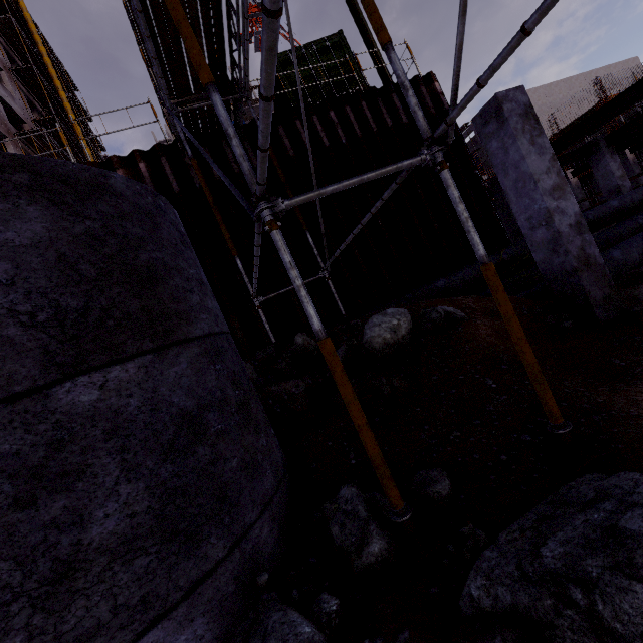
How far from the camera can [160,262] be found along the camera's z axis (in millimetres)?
2672

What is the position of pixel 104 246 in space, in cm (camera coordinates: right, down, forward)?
(-155, -54, 230)

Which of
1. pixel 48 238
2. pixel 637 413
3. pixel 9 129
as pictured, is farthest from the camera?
pixel 9 129

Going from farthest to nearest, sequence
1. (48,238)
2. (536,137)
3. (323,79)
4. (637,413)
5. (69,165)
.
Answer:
1. (323,79)
2. (536,137)
3. (637,413)
4. (69,165)
5. (48,238)

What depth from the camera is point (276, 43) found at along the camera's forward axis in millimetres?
1130

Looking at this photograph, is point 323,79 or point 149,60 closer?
point 149,60

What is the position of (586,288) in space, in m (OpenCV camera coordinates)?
(4.29, -0.53, 5.21)

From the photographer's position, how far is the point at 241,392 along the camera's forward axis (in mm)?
3006

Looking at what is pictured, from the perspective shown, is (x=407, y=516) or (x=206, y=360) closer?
(x=407, y=516)

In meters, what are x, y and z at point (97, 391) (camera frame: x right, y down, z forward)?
(-1.38, 0.43, 1.99)

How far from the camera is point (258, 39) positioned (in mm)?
79312

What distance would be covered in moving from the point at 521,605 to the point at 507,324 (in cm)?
183

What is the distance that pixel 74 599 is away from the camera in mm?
1708

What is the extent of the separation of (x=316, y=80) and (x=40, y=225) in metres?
10.5

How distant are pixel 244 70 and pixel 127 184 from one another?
480 centimetres

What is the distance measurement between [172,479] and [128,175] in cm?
775

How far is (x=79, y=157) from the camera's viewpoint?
28.0 m

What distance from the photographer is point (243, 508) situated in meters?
2.43

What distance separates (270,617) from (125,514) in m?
1.01

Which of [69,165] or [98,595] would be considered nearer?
[98,595]

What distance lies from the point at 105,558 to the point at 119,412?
791 mm

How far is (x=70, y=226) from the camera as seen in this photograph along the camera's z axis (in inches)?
85.7

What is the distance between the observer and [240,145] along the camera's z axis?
226 centimetres
